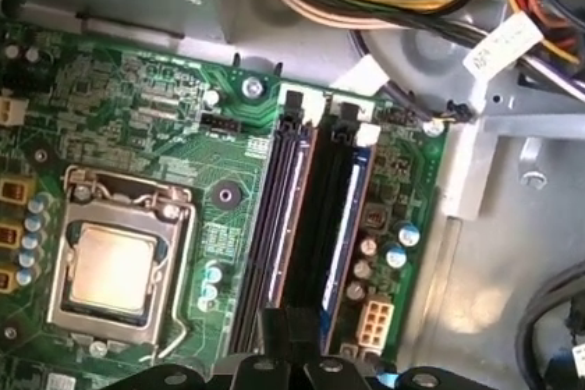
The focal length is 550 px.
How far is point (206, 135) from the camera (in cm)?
21.7
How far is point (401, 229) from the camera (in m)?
0.212
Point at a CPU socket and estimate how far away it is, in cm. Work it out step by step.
Location: (128, 226)
Edges: (103, 339), (134, 177)
Size in pixels = √((134 − 103)² + (339 − 177)²) = 165 px
Actual size ≈ 6.7 cm
Distance from the camera = focal length × actual size / size in pixels = 550 × 6.7 / 165 = 22.3 cm
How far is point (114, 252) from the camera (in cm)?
21.8
